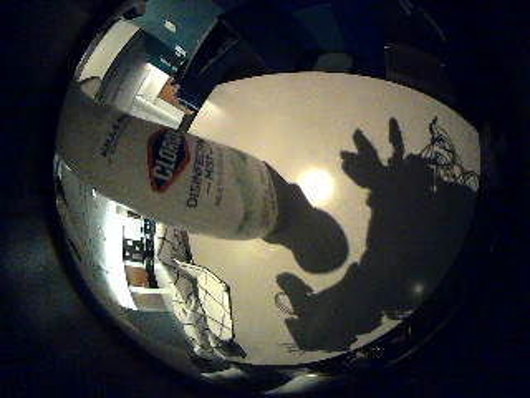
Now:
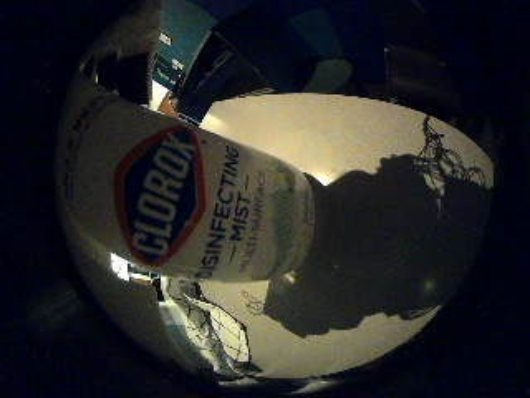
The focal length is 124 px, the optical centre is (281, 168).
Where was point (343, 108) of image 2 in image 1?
[326, 79]
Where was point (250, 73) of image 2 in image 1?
[252, 61]
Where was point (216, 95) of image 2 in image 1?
[216, 82]
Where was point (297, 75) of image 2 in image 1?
[298, 64]
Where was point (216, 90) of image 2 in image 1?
[217, 77]
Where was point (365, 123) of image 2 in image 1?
[341, 88]
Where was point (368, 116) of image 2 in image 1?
[344, 83]
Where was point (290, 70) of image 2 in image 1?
[292, 59]
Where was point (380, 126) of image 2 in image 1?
[353, 89]
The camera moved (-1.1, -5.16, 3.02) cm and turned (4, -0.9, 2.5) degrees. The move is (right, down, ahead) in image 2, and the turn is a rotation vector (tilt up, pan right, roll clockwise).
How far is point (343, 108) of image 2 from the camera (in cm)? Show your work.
Match in image 1: (326, 79)
Lens distortion: too large to triangulate
Depth by eye ≈ 12.9 cm
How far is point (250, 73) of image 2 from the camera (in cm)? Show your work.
Match in image 1: (252, 61)
Lens distortion: too large to triangulate
Depth by eye ≈ 120.3 cm
